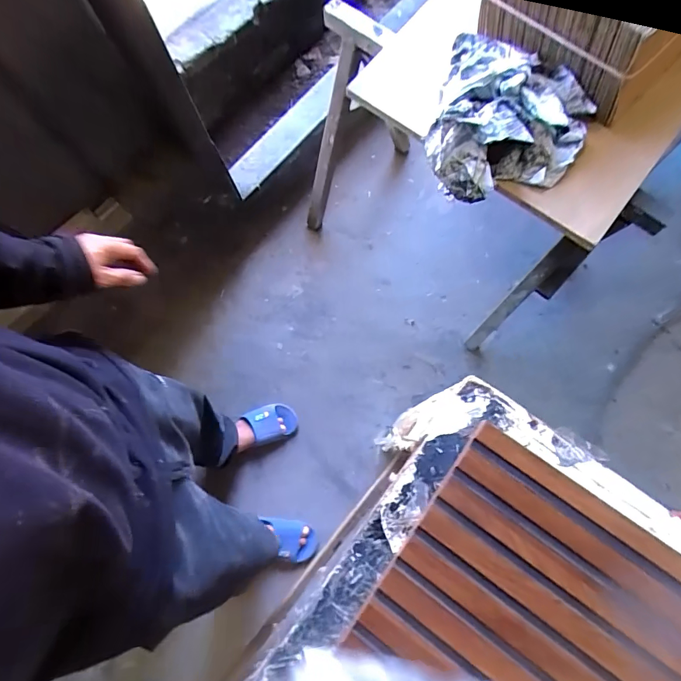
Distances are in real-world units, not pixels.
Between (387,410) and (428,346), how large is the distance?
0.24m

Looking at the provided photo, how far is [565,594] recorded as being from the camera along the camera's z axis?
0.36 meters

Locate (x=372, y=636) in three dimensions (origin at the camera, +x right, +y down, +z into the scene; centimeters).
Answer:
(2.8, 25.6, 36.4)

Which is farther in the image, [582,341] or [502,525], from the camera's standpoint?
[582,341]

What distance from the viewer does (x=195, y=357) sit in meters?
1.33

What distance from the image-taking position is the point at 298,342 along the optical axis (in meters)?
1.30

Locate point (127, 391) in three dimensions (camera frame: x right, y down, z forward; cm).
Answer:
(-25.1, 5.9, 49.4)

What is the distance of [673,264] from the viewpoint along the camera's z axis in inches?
51.80

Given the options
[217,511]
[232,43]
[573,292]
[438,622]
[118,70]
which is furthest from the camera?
[232,43]

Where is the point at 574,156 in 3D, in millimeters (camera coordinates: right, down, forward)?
(435, -342, 781)

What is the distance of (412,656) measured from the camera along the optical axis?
0.36 metres

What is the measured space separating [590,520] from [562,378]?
3.257 ft

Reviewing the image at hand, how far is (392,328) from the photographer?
1306 millimetres

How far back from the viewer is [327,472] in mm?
1215

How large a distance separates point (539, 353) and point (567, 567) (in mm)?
1032

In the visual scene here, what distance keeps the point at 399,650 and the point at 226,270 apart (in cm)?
107.0

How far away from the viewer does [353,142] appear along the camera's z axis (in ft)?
4.89

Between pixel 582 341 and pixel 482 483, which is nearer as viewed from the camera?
pixel 482 483

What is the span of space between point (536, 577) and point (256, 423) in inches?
35.88

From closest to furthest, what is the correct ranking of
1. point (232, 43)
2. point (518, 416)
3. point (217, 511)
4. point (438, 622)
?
point (438, 622) → point (518, 416) → point (217, 511) → point (232, 43)

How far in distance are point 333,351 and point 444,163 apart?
662 millimetres

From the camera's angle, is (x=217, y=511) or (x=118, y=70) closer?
(x=217, y=511)

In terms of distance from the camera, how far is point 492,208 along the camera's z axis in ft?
4.50
